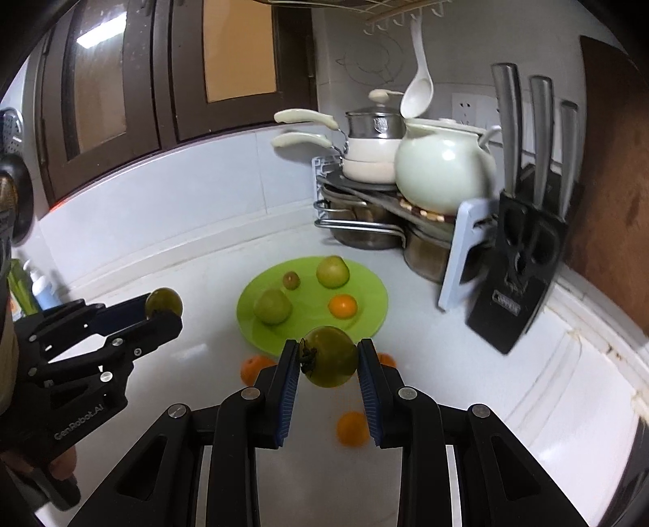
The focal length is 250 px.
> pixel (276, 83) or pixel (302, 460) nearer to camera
pixel (302, 460)
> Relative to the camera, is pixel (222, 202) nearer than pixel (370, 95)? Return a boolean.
False
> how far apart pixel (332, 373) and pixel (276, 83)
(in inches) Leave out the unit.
25.5
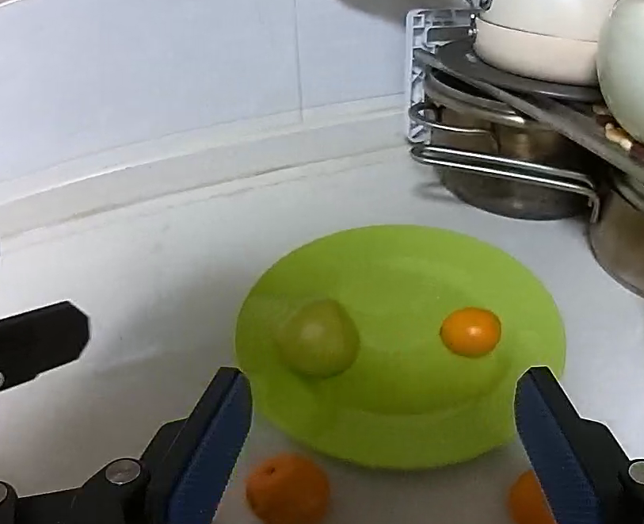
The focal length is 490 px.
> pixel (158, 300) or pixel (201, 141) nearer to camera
pixel (158, 300)
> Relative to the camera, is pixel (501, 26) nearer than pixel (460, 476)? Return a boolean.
False
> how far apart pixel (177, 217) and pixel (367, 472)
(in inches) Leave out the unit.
12.9
